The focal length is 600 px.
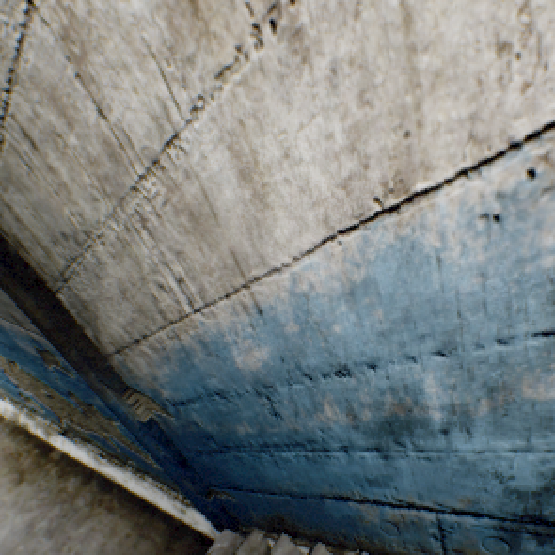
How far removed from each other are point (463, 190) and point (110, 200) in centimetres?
83

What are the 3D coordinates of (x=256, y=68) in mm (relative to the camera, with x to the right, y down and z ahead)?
(-21, -268, 822)

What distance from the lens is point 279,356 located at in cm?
140

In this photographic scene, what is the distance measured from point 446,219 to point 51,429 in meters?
4.02

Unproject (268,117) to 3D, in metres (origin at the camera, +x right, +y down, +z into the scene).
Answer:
(-0.01, -0.22, 0.87)

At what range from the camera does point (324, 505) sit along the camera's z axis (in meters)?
2.03

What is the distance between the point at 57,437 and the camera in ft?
13.8

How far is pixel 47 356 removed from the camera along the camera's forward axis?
278cm

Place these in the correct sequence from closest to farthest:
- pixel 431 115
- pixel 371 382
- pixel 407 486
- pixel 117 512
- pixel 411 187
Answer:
1. pixel 431 115
2. pixel 411 187
3. pixel 371 382
4. pixel 407 486
5. pixel 117 512

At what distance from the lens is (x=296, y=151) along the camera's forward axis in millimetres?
883

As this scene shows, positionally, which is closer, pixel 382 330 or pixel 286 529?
pixel 382 330

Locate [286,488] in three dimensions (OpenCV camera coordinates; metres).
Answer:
(0.04, 0.77, 2.15)

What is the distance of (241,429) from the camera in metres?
1.96

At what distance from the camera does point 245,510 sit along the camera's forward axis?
111 inches

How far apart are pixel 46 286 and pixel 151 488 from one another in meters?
2.05

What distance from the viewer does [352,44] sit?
2.31 feet

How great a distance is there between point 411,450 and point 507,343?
55 cm

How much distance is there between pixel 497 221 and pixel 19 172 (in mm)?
1144

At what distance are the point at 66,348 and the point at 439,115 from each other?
185 centimetres

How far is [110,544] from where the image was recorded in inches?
141

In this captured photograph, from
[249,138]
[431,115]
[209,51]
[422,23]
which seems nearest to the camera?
[422,23]

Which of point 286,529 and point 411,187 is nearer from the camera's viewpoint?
point 411,187
